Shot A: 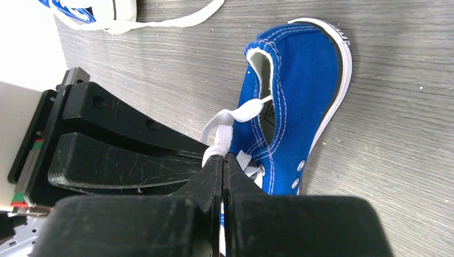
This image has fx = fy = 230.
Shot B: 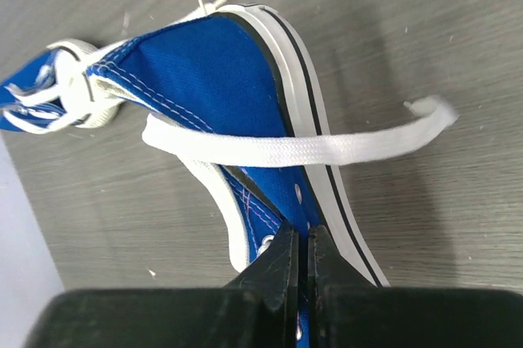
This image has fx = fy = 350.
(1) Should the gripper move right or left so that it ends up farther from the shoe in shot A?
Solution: Left.
